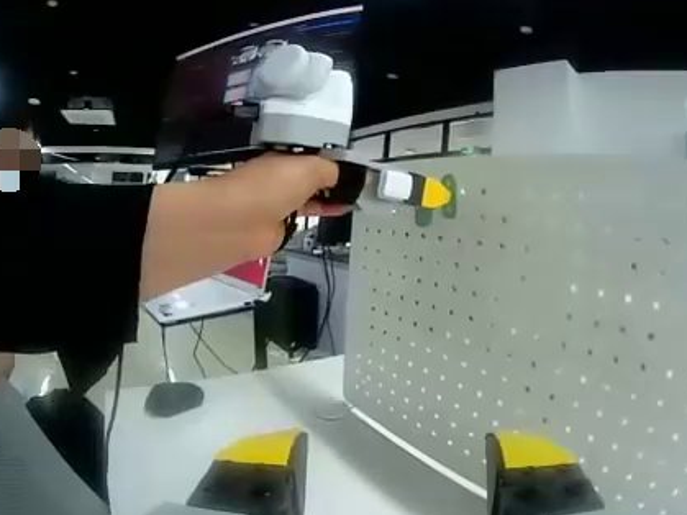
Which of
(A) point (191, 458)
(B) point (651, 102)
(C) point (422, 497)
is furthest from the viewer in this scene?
(B) point (651, 102)

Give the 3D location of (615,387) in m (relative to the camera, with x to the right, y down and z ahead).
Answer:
(0.218, 0.106, 0.202)

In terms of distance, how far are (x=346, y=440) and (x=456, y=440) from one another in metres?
0.159

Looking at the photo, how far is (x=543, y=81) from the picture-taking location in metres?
2.338

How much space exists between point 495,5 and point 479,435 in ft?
9.080

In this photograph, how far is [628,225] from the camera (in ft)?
0.660

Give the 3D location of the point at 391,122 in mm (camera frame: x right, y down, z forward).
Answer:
(631, -1915, 4604)

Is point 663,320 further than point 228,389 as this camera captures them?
No

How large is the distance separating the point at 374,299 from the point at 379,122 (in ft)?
15.412

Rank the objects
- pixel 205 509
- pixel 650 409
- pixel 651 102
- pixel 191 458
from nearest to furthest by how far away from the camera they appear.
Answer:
pixel 205 509
pixel 650 409
pixel 191 458
pixel 651 102

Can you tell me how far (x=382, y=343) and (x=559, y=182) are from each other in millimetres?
296

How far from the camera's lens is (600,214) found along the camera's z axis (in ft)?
0.726

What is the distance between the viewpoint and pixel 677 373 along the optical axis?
158 millimetres

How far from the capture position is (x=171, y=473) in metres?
0.317

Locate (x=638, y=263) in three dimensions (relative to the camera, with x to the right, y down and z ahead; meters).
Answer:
(0.223, 0.002, 0.194)

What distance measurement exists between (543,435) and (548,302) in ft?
0.426

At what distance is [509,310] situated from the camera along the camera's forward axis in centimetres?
29.5

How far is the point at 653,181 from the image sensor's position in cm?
18.1

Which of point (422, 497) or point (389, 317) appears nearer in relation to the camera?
point (422, 497)

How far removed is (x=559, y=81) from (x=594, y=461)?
303.9cm

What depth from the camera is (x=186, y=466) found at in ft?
1.098

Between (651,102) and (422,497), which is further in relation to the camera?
(651,102)

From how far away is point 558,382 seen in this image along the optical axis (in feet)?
0.814
